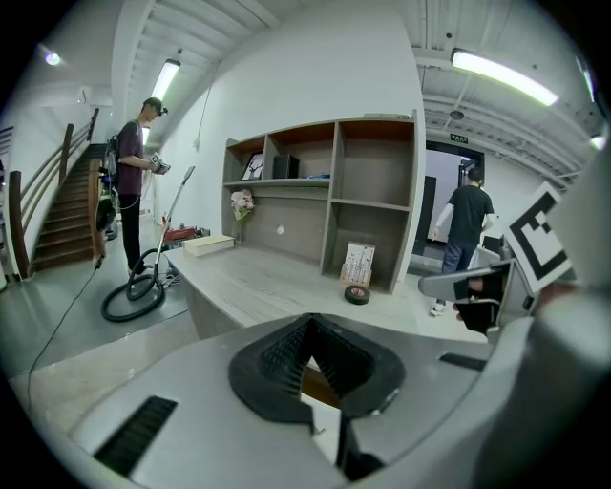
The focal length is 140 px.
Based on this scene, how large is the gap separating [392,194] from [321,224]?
316mm

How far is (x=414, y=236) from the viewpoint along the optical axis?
0.464m

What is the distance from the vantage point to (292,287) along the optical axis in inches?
16.74

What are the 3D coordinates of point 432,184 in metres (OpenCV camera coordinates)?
(3.231, -1.539, 2.882)

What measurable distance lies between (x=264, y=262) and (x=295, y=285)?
20.9 cm

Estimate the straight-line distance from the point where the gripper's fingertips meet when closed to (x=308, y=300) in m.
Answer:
0.278

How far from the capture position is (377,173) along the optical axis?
1.588 ft

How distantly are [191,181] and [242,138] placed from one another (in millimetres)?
1037

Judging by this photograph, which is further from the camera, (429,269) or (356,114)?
(429,269)

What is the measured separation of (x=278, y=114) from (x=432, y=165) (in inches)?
155.88

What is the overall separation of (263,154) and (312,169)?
12.41 inches

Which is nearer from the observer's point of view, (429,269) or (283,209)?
(283,209)

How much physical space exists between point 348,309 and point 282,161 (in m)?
0.609

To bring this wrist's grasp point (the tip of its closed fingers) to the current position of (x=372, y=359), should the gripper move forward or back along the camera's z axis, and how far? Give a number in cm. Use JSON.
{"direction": "back", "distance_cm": 5.9}

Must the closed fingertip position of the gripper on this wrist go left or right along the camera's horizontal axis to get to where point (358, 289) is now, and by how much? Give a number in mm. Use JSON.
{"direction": "right", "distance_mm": 141}

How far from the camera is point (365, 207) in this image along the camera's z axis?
0.536 metres

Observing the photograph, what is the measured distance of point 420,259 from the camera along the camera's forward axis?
102.40 inches

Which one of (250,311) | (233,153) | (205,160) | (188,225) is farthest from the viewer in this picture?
(188,225)

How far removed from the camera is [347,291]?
392mm

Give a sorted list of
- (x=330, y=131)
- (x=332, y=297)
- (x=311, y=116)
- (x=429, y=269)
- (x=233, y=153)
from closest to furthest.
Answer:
(x=332, y=297) → (x=330, y=131) → (x=311, y=116) → (x=233, y=153) → (x=429, y=269)

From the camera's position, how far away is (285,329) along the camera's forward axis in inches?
3.22

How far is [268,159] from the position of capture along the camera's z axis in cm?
56.2

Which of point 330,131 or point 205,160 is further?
point 205,160

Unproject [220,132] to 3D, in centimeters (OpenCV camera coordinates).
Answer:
(-76.0, -96.8, 94.3)

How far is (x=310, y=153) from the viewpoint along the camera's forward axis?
589mm

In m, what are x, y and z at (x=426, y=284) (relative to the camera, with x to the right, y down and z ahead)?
(0.129, 0.044, 0.128)

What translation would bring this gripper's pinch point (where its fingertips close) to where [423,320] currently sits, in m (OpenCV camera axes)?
(0.296, 0.149, 0.184)
